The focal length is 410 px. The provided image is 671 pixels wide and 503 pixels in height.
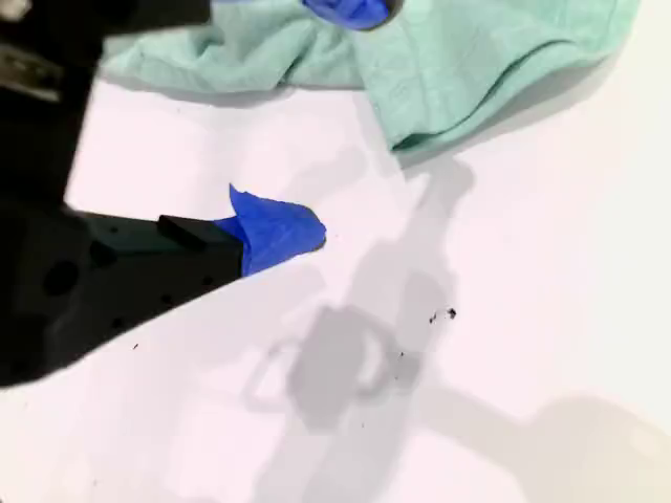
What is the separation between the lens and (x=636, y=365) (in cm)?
11.3

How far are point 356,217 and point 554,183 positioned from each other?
7.3 cm

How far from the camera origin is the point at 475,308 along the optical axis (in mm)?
138

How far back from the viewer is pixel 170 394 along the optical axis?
0.705ft

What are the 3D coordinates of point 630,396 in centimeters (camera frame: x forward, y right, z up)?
(11.2, 8.0, -3.8)

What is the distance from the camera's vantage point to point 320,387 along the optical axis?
167 millimetres

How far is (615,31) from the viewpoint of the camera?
12.6 centimetres

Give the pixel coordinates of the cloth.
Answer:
[493, 52]

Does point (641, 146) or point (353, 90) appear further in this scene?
point (353, 90)

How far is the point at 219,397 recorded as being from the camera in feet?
0.640

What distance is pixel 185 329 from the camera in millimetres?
217

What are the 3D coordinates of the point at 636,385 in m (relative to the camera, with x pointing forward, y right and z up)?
(0.112, 0.082, -0.035)

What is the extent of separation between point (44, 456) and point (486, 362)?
0.976 ft

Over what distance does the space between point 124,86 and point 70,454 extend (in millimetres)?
251

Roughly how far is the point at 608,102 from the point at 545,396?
0.092m

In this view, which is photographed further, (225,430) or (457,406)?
(225,430)

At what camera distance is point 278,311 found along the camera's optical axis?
185 millimetres
